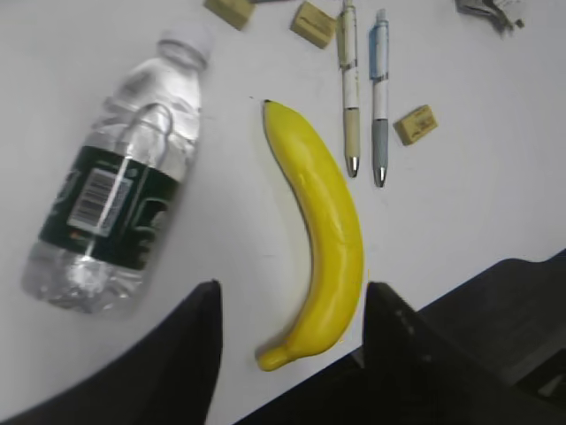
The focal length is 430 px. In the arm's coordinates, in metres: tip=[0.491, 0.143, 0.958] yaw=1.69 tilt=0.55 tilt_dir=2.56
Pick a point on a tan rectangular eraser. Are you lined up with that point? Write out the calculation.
Tan rectangular eraser: pixel (311, 24)
Where the gripper would land: (187, 259)
Gap right in the picture ≈ 0.087 m
Gap up in the picture ≈ 0.170 m
Picture right, in the arm's axes = (cos(yaw), sin(yaw)) = (cos(1.69), sin(1.69)) = (-0.119, 0.993)
Picture up, in the arm's axes = (-sin(yaw), cos(yaw)) = (-0.993, -0.119)
Move = gap right * picture right + gap up * picture up = 0.087 * (-0.119, 0.993) + 0.170 * (-0.993, -0.119) = (-0.179, 0.066) m
Target = tip + move = (0.491, 0.143) + (-0.179, 0.066) = (0.312, 0.209) m
Length of the move = sqrt((-0.179)^2 + 0.066^2) = 0.191 m
Lined up (within 0.02 m)? 0.191 >= 0.02, so no
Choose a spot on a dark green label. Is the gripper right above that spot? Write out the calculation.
Dark green label: pixel (109, 212)
Where the gripper would land: (187, 259)
Gap right in the picture ≈ -0.049 m
Gap up in the picture ≈ 0.031 m
Picture right, in the arm's axes = (cos(yaw), sin(yaw)) = (cos(1.69), sin(1.69)) = (-0.119, 0.993)
Picture up, in the arm's axes = (-sin(yaw), cos(yaw)) = (-0.993, -0.119)
Move = gap right * picture right + gap up * picture up = -0.049 * (-0.119, 0.993) + 0.031 * (-0.993, -0.119) = (-0.025, -0.052) m
Target = tip + move = (0.491, 0.143) + (-0.025, -0.052) = (0.466, 0.091) m
Length of the move = sqrt((-0.025)^2 + (-0.052)^2) = 0.058 m
Lined up (within 0.02 m)? 0.058 >= 0.02, so no
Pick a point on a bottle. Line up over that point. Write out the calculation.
Bottle: pixel (89, 256)
Where the gripper would land: (187, 259)
Gap right in the picture ≈ -0.056 m
Gap up in the picture ≈ 0.009 m
Picture right, in the arm's axes = (cos(yaw), sin(yaw)) = (cos(1.69), sin(1.69)) = (-0.119, 0.993)
Picture up, in the arm's axes = (-sin(yaw), cos(yaw)) = (-0.993, -0.119)
Move = gap right * picture right + gap up * picture up = -0.056 * (-0.119, 0.993) + 0.009 * (-0.993, -0.119) = (-0.002, -0.057) m
Target = tip + move = (0.491, 0.143) + (-0.002, -0.057) = (0.489, 0.086) m
Length of the move = sqrt((-0.002)^2 + (-0.057)^2) = 0.057 m
Lined up already (within 0.02 m)? 0.057 >= 0.02, so no
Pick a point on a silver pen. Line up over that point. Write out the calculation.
Silver pen: pixel (380, 31)
Where the gripper would land: (187, 259)
Gap right in the picture ≈ 0.150 m
Gap up in the picture ≈ 0.177 m
Picture right, in the arm's axes = (cos(yaw), sin(yaw)) = (cos(1.69), sin(1.69)) = (-0.119, 0.993)
Picture up, in the arm's axes = (-sin(yaw), cos(yaw)) = (-0.993, -0.119)
Move = gap right * picture right + gap up * picture up = 0.150 * (-0.119, 0.993) + 0.177 * (-0.993, -0.119) = (-0.194, 0.128) m
Target = tip + move = (0.491, 0.143) + (-0.194, 0.128) = (0.297, 0.271) m
Length of the move = sqrt((-0.194)^2 + 0.128^2) = 0.232 m
Lined up already (within 0.02 m)? 0.232 >= 0.02, so no
